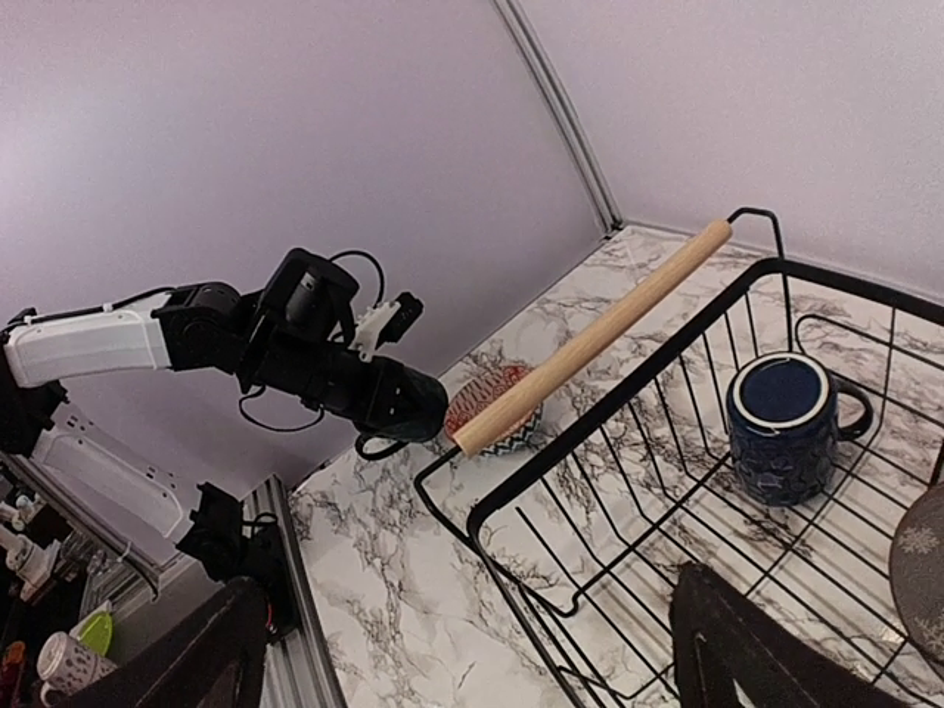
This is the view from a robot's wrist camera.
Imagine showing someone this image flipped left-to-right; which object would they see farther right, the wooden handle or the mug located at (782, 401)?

The wooden handle.

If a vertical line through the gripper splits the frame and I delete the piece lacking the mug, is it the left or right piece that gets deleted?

Left.

